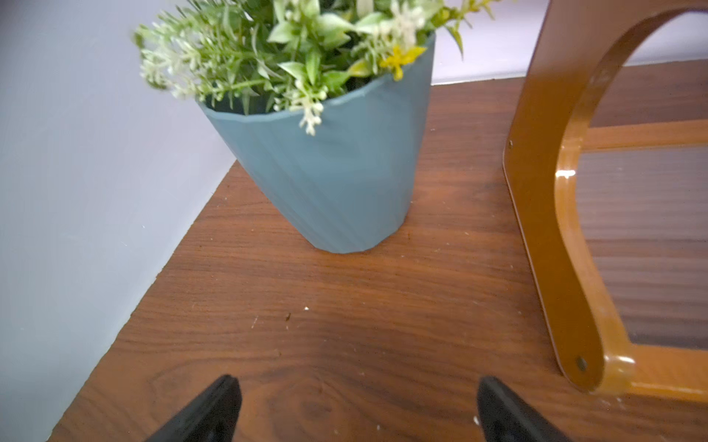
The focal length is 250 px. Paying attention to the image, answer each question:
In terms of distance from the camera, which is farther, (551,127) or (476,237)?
(476,237)

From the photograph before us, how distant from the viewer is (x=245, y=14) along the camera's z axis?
102 millimetres

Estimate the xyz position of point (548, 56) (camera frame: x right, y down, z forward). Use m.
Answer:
(0.119, -0.106, 0.153)

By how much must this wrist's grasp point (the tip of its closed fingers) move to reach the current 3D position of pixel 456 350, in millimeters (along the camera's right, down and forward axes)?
(62, 12, 55)

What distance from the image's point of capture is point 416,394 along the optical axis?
14.3 cm

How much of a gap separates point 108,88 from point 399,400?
35.2 centimetres

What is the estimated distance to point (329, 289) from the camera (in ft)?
0.623

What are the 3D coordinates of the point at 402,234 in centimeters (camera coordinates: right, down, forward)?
(3.9, -0.4, 20.6)

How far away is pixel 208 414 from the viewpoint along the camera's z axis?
7.5 centimetres

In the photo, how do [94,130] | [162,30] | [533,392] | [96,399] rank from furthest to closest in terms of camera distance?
[94,130] → [96,399] → [533,392] → [162,30]

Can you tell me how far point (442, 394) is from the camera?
140mm

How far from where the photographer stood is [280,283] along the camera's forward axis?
20.2cm

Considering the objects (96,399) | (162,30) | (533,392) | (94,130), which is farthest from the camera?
(94,130)

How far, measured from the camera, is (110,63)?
0.235 m

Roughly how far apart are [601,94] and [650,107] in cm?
21.6

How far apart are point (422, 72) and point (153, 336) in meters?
0.253

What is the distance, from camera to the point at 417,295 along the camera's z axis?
17.5 cm

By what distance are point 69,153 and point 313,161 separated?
0.788 feet

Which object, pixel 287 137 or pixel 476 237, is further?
pixel 476 237

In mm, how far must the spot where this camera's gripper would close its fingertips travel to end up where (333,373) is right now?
69

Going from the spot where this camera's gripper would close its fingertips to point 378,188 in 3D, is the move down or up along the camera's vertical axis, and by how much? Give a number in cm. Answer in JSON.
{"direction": "up", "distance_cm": 8.0}

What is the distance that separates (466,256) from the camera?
0.604ft

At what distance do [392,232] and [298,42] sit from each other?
0.140m

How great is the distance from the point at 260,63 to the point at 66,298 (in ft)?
0.869

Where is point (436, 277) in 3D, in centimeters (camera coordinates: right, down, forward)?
(5.9, 2.5, 17.9)

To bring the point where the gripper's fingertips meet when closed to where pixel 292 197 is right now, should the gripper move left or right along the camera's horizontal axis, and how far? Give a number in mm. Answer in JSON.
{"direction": "left", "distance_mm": 38}

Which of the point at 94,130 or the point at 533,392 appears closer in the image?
the point at 533,392
